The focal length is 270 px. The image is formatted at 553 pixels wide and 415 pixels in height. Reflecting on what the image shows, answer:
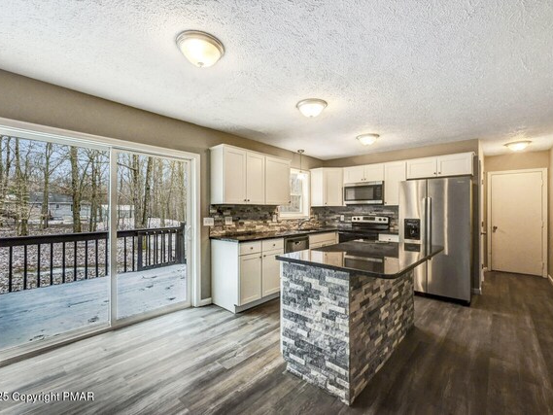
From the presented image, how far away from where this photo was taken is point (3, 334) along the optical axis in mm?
2776

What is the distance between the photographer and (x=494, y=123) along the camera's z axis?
3.45m

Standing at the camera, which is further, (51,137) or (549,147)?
(549,147)

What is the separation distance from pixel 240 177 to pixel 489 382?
3.29 m

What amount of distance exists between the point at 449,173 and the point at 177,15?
417 cm

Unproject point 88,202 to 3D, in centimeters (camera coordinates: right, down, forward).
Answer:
(-221, -6, 330)

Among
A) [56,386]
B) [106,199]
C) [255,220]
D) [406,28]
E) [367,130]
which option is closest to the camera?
[406,28]

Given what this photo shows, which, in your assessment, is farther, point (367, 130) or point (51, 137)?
point (367, 130)

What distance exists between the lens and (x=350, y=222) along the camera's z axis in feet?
18.6

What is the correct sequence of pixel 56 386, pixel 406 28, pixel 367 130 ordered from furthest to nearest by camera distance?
pixel 367 130, pixel 56 386, pixel 406 28

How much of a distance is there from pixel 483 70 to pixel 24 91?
3823mm

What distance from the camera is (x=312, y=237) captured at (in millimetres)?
4524

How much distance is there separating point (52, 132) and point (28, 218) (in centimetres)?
111

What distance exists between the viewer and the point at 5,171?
8.99 ft

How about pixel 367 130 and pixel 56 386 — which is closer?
pixel 56 386

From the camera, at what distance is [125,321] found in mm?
3121

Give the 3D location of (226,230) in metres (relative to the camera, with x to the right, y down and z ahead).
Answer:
(-0.73, 0.35, 4.07)

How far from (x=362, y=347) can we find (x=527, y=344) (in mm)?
1900

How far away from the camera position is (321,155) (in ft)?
18.6

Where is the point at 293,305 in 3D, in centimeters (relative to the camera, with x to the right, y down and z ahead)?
(14, 79, 219)

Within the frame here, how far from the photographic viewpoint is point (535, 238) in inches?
201

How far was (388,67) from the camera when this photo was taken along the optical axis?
2148mm

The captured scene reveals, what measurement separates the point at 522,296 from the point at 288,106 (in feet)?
14.4
